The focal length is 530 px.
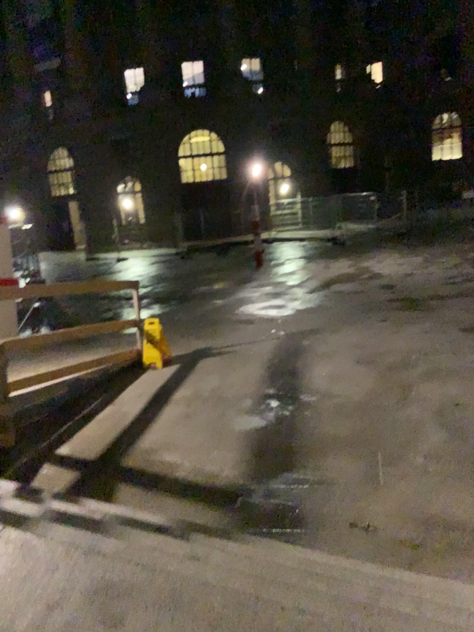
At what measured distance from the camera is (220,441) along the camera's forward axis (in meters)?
4.70

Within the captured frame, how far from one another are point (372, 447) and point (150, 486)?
1834mm

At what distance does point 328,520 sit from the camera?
3461 mm

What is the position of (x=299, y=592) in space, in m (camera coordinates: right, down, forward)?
(0.23, 1.03, 1.92)

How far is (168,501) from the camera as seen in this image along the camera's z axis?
376 cm

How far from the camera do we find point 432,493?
12.0 feet

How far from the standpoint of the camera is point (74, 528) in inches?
103

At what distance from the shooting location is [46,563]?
6.74 ft

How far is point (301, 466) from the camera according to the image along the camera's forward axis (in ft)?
13.7

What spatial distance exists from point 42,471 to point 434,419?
11.3 feet

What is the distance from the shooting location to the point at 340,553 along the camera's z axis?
310 cm

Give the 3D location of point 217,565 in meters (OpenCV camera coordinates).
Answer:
(-0.08, 1.08, 2.23)

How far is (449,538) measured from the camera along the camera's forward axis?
320 centimetres

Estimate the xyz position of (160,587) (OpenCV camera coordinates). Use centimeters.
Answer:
(-27, 99, 188)
